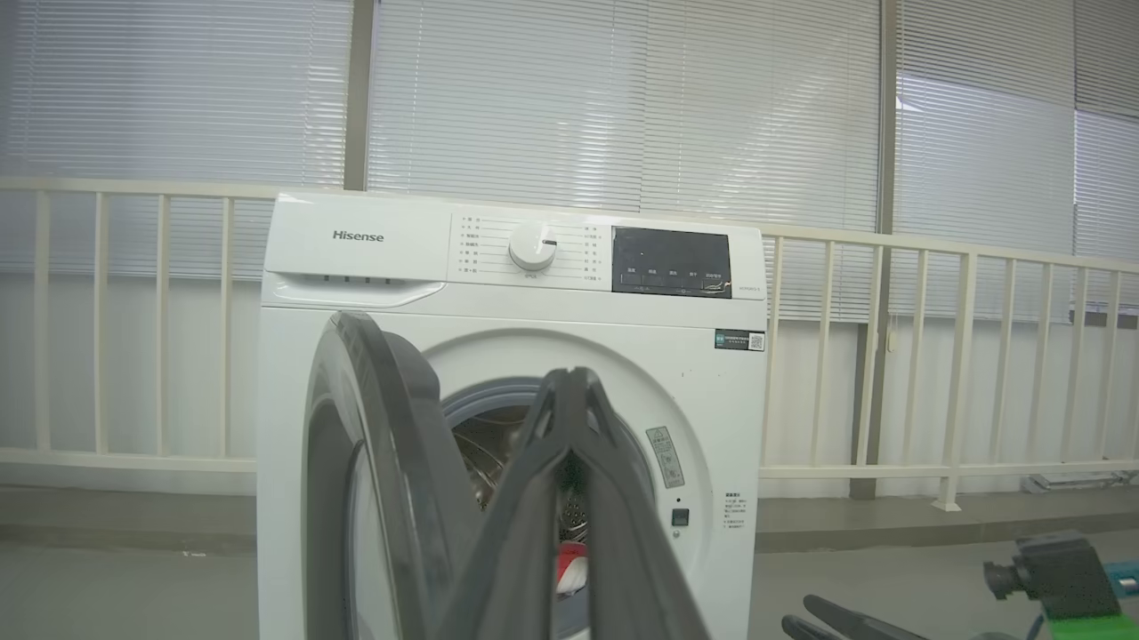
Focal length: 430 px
| the knob seen at <531, 238> grasp width | 5 cm |
